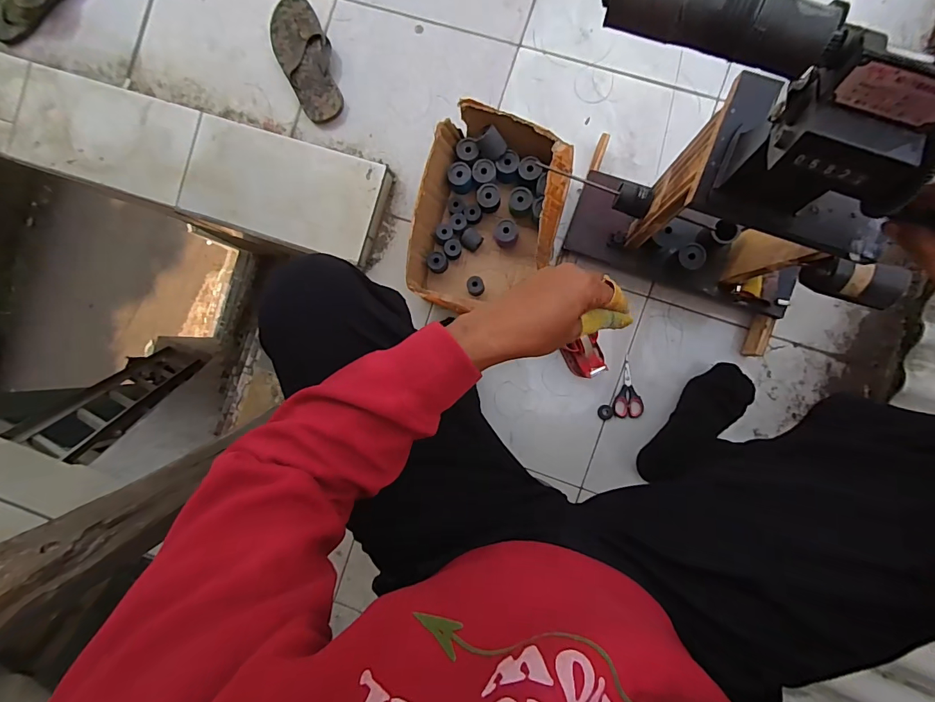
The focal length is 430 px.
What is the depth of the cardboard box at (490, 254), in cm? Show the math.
Endpoints: (510, 112), (460, 313)
Physical span ~ 38.7 cm
Apparent span = sqrt((510 - 460)**2 + (313 - 112)**2) = 207 px
Distance from the camera = focal length * physical span / apparent span = 430 * 38.7 / 207 = 80.4 cm
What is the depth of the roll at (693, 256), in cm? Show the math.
Endpoints: (677, 256), (706, 256)
Physical span ~ 5.1 cm
Apparent span = 706 - 677 = 29 px
Distance from the camera = focal length * physical span / apparent span = 430 * 5.1 / 29 = 75.6 cm
